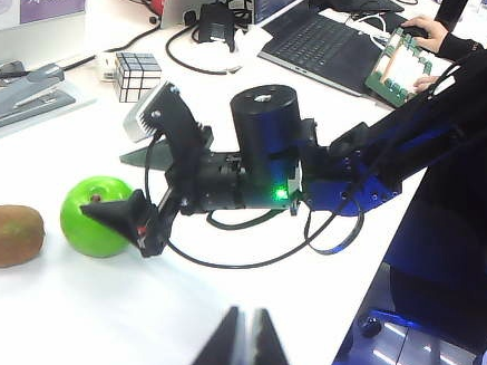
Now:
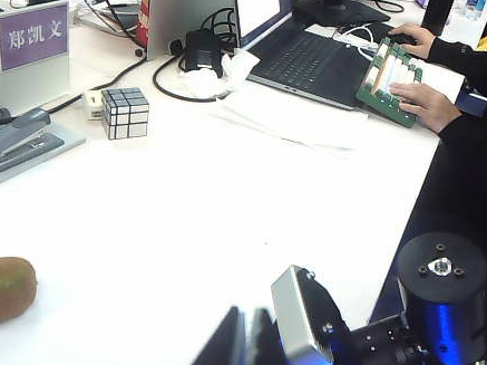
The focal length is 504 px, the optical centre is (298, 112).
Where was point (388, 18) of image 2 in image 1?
[402, 9]
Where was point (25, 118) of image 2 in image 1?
[39, 73]
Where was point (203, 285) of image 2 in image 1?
[204, 250]
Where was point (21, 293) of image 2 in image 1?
[29, 241]
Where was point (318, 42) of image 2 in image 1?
[330, 27]
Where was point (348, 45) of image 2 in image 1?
[360, 32]
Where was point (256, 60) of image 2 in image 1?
[269, 38]
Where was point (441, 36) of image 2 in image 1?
[454, 32]
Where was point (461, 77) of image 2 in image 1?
hidden
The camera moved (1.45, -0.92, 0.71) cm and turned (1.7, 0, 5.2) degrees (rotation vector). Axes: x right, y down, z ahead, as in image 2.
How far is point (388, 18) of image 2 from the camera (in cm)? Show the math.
Same point in image 1: (402, 9)
Lens distortion: small
Without the rotation = (402, 9) rotated by (-1.7, 0, -5.2) degrees = (392, 16)
Disparity in x = 392 − 388 = 4 px, too small to triangulate
Depth by eye ≈ 167.7 cm
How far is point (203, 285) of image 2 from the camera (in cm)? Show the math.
Same point in image 1: (204, 250)
Lens distortion: small
Without the rotation = (204, 250) rotated by (-1.7, 0, -5.2) degrees = (217, 274)
Disparity in x = 217 − 203 = 14 px
Pixels from centre = 217 − 298 = -81 px
Depth = (focal length × move right − pixels from centre × move ahead) ÷ disparity = (504 × 1.45 − (-81) × 0.71) ÷ 14 = (730.8 − (-57.51)) ÷ 14 = 788.31 ÷ 14 = 56.3 cm
